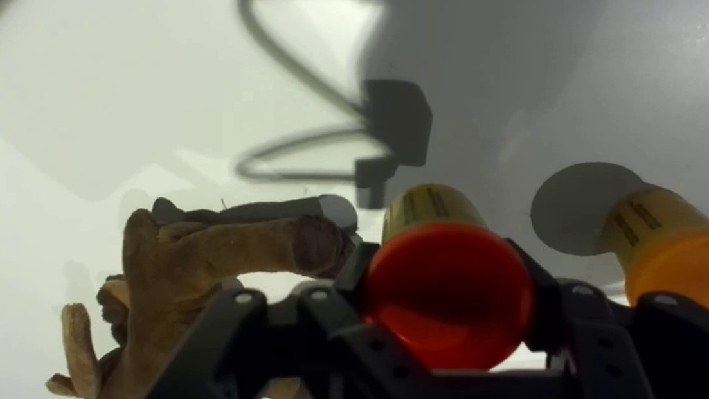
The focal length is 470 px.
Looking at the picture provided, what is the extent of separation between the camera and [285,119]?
0.240 m

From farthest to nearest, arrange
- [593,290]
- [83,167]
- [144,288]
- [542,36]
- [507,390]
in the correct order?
[83,167] > [144,288] > [542,36] > [593,290] > [507,390]

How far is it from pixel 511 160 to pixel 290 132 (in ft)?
0.369

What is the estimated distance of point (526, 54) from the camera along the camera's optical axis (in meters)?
0.209

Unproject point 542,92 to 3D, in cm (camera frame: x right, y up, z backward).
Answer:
(8.5, 4.9, -21.6)

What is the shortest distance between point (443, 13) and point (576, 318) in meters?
0.143

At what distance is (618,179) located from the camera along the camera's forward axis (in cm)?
23.1

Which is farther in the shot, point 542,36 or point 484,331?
point 542,36

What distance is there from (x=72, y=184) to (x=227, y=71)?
128 mm

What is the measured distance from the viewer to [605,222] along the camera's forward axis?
0.793 feet

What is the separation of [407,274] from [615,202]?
15.2 centimetres

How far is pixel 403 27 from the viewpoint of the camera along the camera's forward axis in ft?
0.691

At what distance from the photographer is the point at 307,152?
24.8 cm

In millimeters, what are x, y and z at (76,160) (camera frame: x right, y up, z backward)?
(-160, 23, -270)

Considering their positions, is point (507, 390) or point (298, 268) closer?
point (507, 390)

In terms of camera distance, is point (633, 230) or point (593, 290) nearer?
point (593, 290)

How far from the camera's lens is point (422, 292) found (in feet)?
0.454

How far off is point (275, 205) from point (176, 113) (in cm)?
7.2

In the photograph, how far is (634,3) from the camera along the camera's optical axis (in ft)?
0.636

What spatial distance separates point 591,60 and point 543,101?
0.025m

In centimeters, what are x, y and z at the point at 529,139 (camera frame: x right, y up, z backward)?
(8.4, 2.9, -22.8)

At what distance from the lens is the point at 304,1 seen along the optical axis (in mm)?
211

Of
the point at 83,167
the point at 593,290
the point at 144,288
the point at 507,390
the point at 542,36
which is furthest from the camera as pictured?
the point at 83,167
